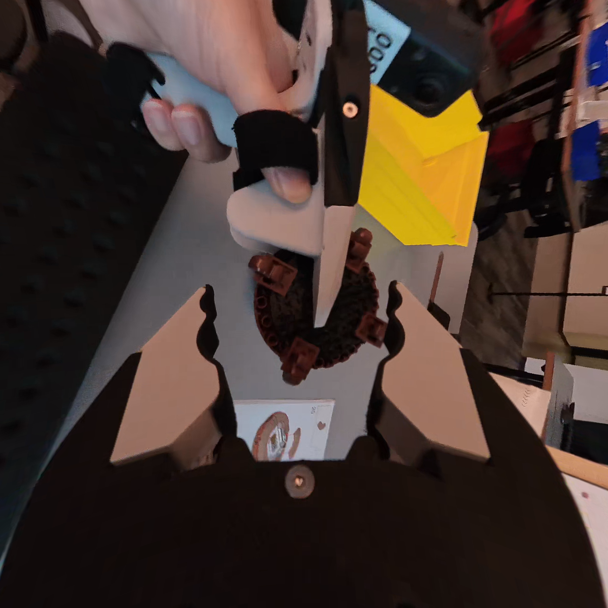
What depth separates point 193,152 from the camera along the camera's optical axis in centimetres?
13.1

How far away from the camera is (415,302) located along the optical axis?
0.364ft

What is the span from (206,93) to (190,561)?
0.528 ft

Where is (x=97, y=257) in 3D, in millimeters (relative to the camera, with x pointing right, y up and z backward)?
(-151, 34, -187)

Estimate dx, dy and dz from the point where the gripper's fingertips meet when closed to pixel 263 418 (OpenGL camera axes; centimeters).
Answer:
(-4.6, -15.0, -15.1)

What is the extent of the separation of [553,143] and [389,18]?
235.4 centimetres

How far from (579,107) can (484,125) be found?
935 mm

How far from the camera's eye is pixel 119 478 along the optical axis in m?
0.05

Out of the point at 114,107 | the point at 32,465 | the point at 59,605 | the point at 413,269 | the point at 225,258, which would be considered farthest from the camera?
the point at 413,269

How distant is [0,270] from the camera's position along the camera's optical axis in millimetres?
158

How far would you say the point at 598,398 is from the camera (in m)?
3.09

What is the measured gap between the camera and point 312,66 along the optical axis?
4.43 inches

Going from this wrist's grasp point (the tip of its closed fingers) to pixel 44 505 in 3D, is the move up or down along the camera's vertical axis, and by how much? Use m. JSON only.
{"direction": "down", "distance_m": 0.053}

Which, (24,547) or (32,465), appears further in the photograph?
(32,465)

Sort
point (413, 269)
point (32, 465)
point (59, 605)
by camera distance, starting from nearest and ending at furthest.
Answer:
point (59, 605)
point (32, 465)
point (413, 269)

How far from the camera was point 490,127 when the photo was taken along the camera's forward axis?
259.1 cm

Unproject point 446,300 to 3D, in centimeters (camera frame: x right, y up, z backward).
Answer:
(33.1, 0.7, -59.2)

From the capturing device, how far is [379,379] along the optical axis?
0.08 metres

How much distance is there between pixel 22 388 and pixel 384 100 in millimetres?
554

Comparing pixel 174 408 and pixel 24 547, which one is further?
pixel 174 408

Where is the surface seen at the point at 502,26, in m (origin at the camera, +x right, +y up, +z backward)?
(1.872, 2.616, -2.407)

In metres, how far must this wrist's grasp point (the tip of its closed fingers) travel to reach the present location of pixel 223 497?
0.12

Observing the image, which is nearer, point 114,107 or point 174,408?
point 174,408

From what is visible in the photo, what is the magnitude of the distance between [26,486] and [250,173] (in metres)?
0.25

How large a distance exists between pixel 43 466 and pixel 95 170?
0.718ft

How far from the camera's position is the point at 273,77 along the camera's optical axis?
0.13 meters

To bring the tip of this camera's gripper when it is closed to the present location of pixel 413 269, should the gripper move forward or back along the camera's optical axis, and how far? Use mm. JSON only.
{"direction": "forward", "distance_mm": 343}
